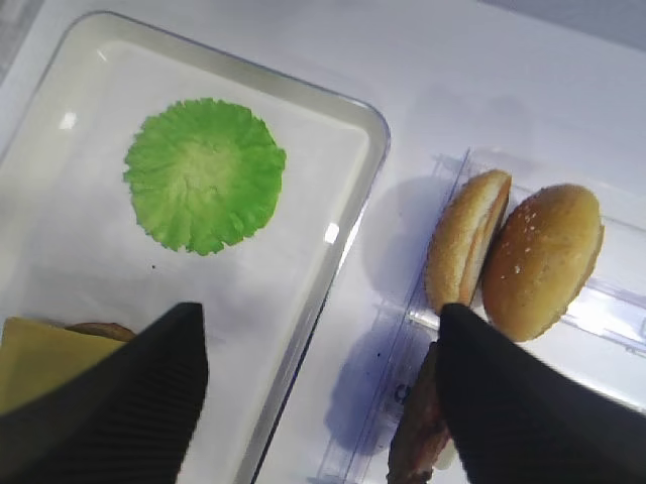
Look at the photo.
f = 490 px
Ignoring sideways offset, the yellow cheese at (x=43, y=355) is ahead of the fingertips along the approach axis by 16 centimeters.
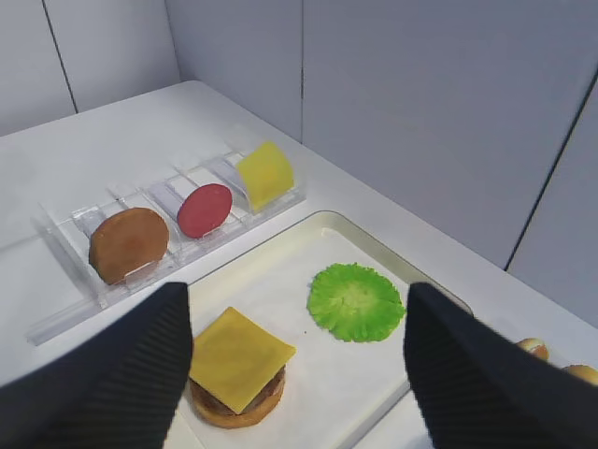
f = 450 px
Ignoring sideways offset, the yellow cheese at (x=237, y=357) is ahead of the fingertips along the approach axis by 26 centimeters.
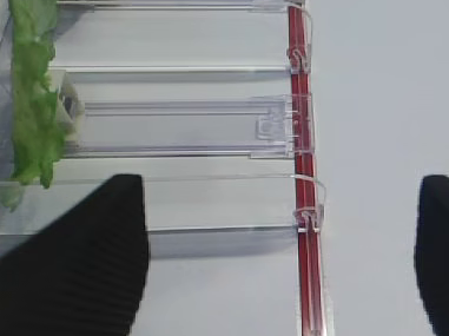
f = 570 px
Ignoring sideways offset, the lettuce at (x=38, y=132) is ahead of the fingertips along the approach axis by 12 centimeters.
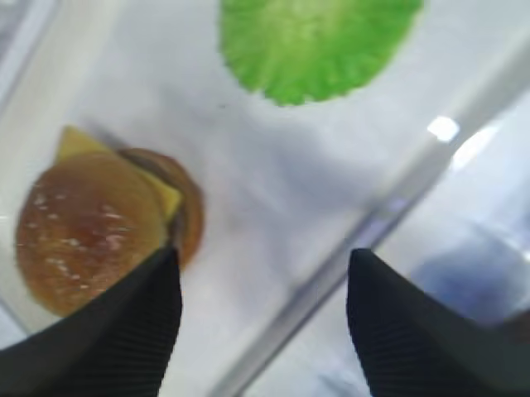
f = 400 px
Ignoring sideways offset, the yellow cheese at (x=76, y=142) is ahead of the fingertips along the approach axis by 13 centimeters.
